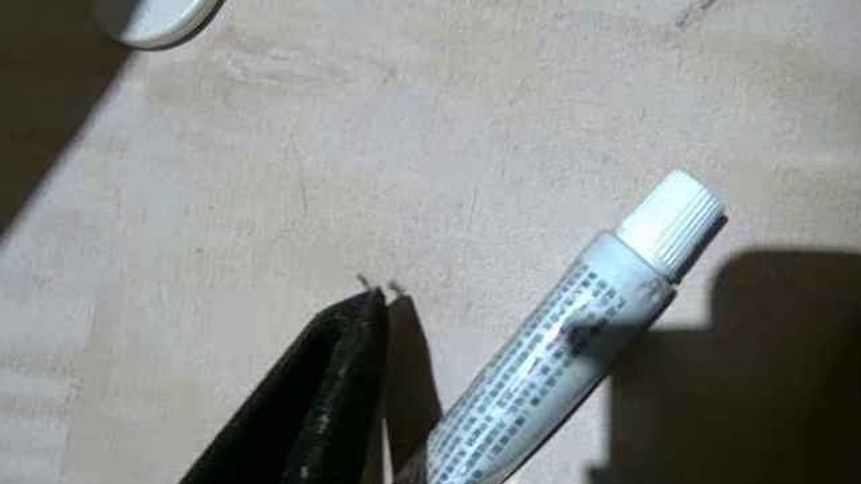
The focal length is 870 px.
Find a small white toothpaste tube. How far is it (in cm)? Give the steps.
Position in the image: (558, 370)
Edges: (492, 357), (567, 422)
Span in pixels = √((567 - 492)² + (422 - 357)²) = 99 px
Real span ≈ 1.4 cm
Depth = focal length · real span / span in pixels = 870 · 1.4 / 99 = 12.3 cm
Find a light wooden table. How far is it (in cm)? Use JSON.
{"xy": [639, 36], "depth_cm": 12.7}
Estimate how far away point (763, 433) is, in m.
0.122
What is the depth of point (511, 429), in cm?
11.8
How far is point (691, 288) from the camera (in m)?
0.123
